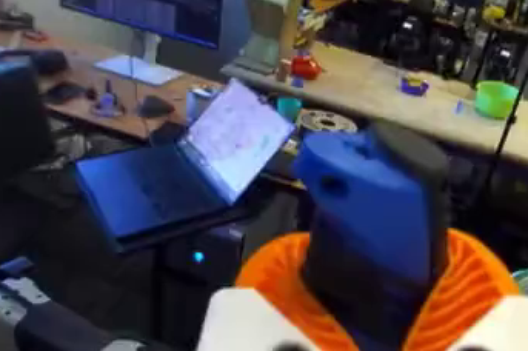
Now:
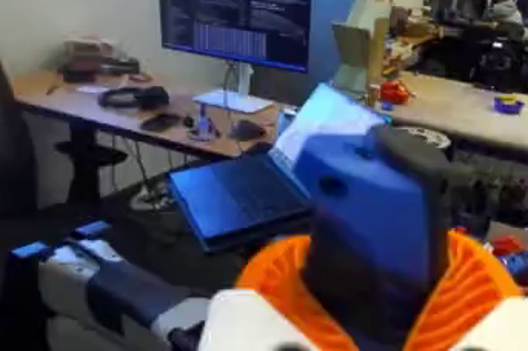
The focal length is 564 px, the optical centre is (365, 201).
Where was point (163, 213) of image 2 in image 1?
[60, 174]
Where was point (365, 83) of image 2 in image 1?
[276, 57]
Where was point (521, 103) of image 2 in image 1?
[426, 85]
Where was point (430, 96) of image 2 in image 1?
[340, 71]
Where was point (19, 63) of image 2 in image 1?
out of view
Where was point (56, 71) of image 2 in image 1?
out of view
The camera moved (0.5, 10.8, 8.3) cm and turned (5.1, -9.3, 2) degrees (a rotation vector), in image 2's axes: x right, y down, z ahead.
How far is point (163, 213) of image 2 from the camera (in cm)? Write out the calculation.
Same point in image 1: (60, 174)
Lens distortion: small
Without the rotation = (60, 174) rotated by (-5.1, 9.3, -2) degrees = (170, 233)
Shift in y = 233 - 213 = 20 px
Pixels from centre = 233 - 201 = 32 px
Depth = (focal length * move down - pixels from centre * move ahead) / shift = (564 * 10.8 - 32 * 8.3) / 20 = (6091.2 - 265.6) / 20 = 5825.6 / 20 = 291.3 cm
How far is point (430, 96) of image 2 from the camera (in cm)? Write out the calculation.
Same point in image 1: (340, 71)
Lens distortion: small
Without the rotation = (340, 71) rotated by (-5.1, 9.3, -2) degrees = (428, 122)
Shift in y = 122 - 96 = 26 px
Pixels from centre = 122 - 201 = -79 px
Depth = (focal length * move down - pixels from centre * move ahead) / shift = (564 * 10.8 - (-79) * 8.3) / 26 = (6091.2 - (-655.7)) / 26 = 6746.9 / 26 = 259.5 cm
